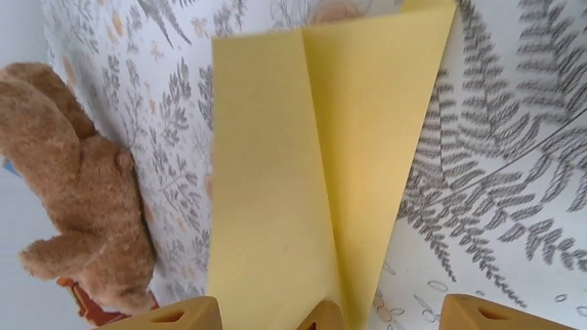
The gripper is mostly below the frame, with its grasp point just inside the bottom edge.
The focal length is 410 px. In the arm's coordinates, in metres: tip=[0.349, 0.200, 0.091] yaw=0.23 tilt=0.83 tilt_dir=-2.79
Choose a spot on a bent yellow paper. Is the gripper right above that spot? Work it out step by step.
Bent yellow paper: pixel (322, 104)
Going straight down, the gripper lands at: (495, 188)
Error right in the picture ≈ -0.069 m
Error up in the picture ≈ 0.015 m
Picture right, in the arm's axes = (cos(yaw), sin(yaw)) = (cos(0.23), sin(0.23)) = (0.974, 0.228)
Picture up, in the arm's axes = (-sin(yaw), cos(yaw)) = (-0.228, 0.974)
Move = error right · picture right + error up · picture up = -0.069 · (0.974, 0.228) + 0.015 · (-0.228, 0.974) = (-0.071, -0.001) m
Goal = tip + move = (0.349, 0.200) + (-0.071, -0.001) = (0.278, 0.199) m
Length of the move = √((-0.071)² + (-0.001)²) = 0.071 m
Lined up (within 0.02 m)? 0.071 ≥ 0.02, so no
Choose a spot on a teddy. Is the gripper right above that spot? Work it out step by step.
Teddy: pixel (80, 175)
Going straight down, the gripper lands at: (495, 188)
Error right in the picture ≈ -0.385 m
Error up in the picture ≈ -0.140 m, ignoring height (the point only appears above the landing spot because of the viewpoint)
Picture right, in the arm's axes = (cos(yaw), sin(yaw)) = (cos(0.23), sin(0.23)) = (0.974, 0.228)
Picture up, in the arm's axes = (-sin(yaw), cos(yaw)) = (-0.228, 0.974)
Move = error right · picture right + error up · picture up = -0.385 · (0.974, 0.228) + (-0.140) · (-0.228, 0.974) = (-0.343, -0.224) m
Goal = tip + move = (0.349, 0.200) + (-0.343, -0.224) = (0.006, -0.024) m
Length of the move = √((-0.343)² + (-0.224)²) = 0.410 m
Lined up (within 0.02 m)? 0.410 ≥ 0.02, so no
